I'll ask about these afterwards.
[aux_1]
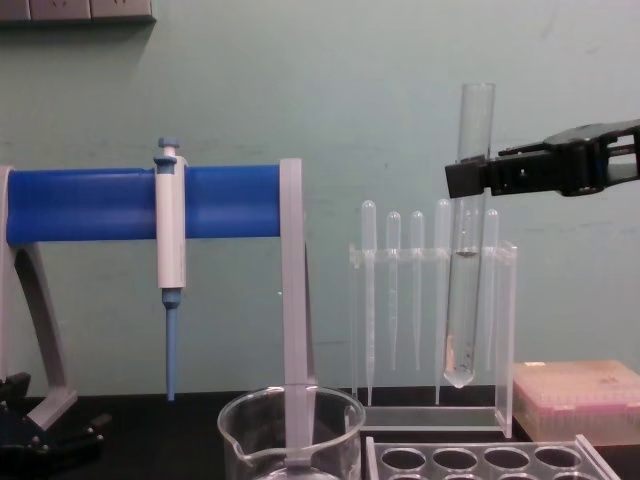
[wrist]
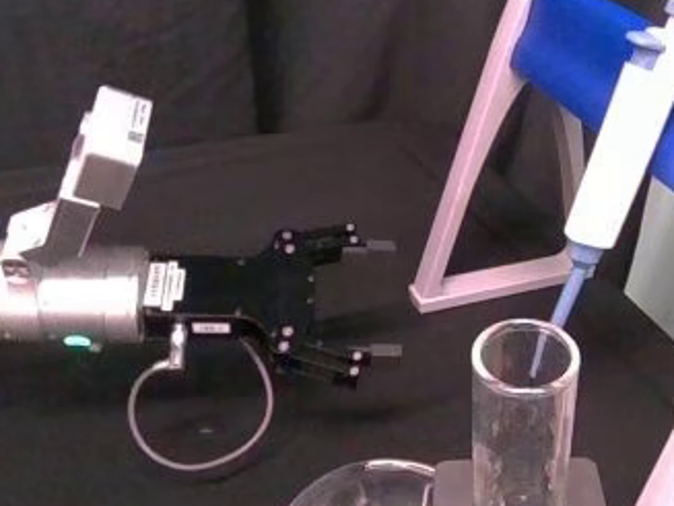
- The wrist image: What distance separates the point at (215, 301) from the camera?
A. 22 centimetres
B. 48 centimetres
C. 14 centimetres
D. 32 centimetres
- B. 48 centimetres
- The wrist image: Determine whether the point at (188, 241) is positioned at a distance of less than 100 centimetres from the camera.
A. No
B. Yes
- B. Yes
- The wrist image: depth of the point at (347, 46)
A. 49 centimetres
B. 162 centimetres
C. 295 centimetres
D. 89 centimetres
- D. 89 centimetres
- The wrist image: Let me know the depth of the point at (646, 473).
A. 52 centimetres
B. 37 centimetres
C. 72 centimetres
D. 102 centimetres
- A. 52 centimetres
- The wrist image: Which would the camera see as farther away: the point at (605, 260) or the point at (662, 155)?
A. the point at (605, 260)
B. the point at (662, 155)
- A. the point at (605, 260)
